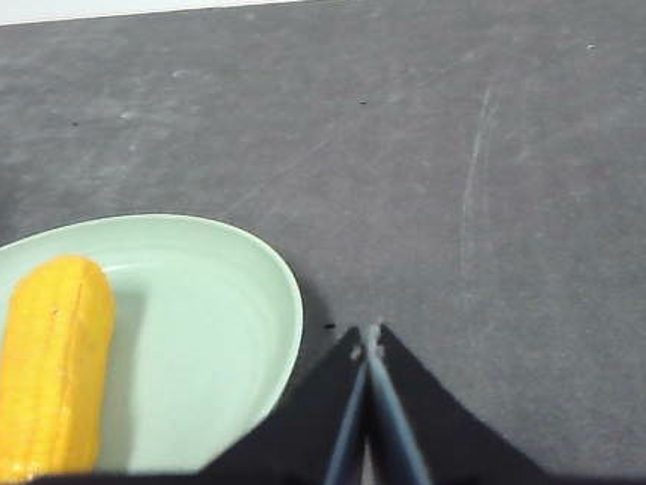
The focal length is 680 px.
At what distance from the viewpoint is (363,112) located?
0.500m

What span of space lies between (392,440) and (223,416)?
7.50 inches

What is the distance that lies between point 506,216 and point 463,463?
11.91 inches

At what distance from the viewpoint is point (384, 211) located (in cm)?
39.0

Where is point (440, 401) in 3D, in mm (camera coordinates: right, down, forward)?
(17, 23, 98)

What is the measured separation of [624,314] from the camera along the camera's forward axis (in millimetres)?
297

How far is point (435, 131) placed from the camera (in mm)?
460

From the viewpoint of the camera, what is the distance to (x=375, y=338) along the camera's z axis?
12.3cm

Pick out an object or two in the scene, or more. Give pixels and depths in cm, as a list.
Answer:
- corn (51,368): 26.4 cm
- plate (222,335): 31.4 cm

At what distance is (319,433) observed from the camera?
0.295ft

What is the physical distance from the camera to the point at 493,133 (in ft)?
1.469

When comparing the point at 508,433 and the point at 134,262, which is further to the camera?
the point at 134,262

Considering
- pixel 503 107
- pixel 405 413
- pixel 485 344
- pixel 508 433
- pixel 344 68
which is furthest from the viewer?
pixel 344 68

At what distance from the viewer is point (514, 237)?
1.159ft

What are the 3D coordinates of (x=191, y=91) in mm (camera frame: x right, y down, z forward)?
(-110, -127, 574)

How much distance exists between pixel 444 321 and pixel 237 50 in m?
0.421

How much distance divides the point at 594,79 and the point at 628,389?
30.6cm

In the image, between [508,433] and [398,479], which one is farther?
[508,433]
